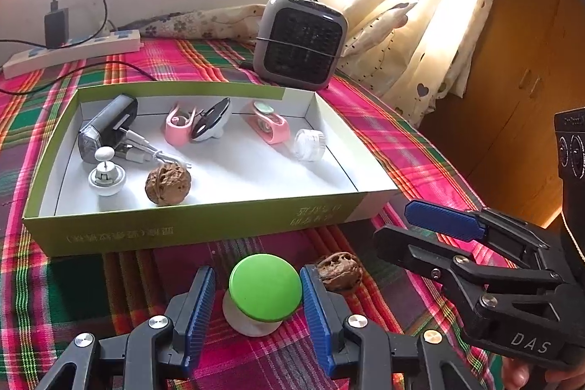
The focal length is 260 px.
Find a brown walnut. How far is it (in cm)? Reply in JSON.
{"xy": [167, 185], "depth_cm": 13.9}
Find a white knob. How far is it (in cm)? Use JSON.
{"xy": [106, 177], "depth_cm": 13.9}
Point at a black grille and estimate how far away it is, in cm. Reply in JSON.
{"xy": [300, 41], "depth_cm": 28.8}
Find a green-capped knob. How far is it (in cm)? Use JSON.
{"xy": [265, 286], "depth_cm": 10.8}
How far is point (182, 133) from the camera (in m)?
0.19
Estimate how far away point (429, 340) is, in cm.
6.1
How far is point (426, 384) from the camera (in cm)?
4.6
